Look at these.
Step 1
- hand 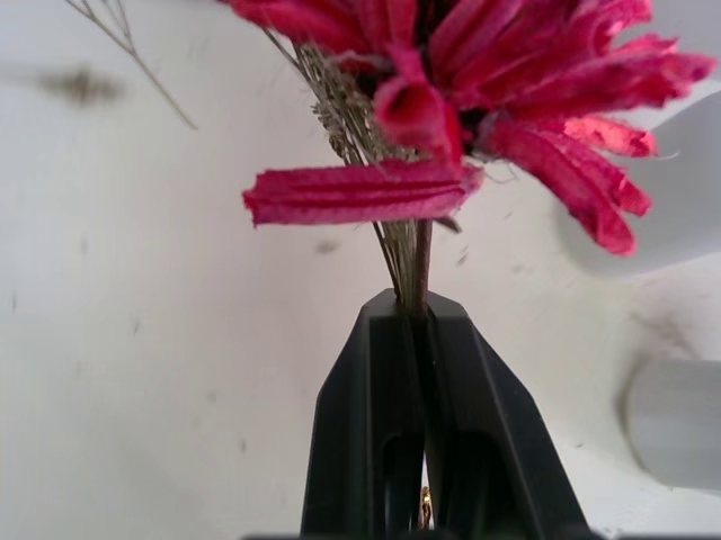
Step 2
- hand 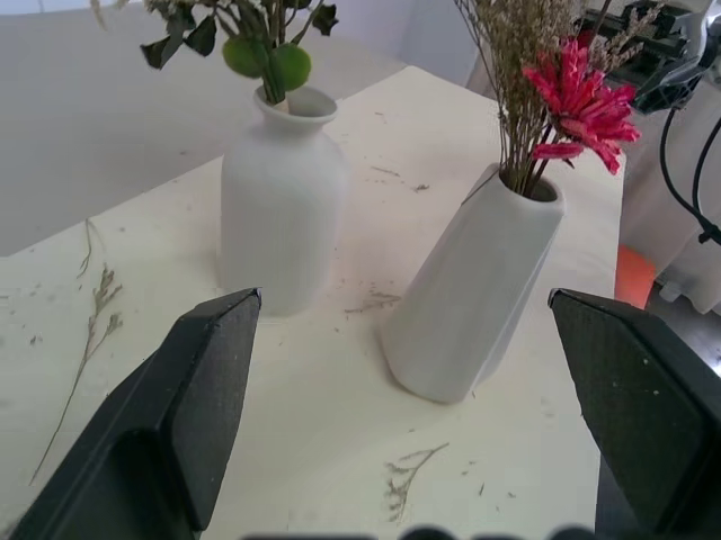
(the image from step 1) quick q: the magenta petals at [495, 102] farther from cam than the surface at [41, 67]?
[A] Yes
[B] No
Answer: B
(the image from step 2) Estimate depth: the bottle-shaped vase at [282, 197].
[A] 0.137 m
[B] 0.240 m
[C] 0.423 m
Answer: B
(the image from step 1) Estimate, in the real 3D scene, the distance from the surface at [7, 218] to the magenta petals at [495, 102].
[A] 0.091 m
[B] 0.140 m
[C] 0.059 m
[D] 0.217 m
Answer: D
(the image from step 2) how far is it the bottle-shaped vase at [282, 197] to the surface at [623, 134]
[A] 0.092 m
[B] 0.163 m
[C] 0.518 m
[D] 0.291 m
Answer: B
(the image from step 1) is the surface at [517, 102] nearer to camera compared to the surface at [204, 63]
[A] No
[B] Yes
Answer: B
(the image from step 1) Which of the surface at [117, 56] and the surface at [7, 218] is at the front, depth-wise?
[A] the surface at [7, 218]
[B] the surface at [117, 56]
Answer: A
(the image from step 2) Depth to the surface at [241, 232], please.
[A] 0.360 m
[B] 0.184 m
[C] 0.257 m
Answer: C
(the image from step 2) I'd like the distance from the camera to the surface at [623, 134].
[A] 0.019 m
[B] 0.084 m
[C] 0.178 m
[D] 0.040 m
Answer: C
